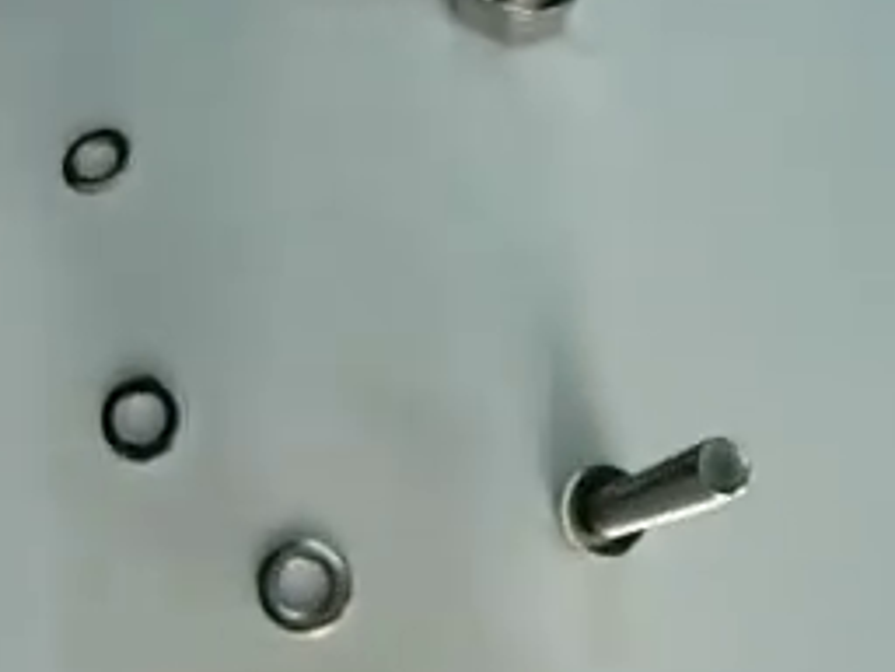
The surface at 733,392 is 0 mm above the table.
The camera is 151 mm above the table.
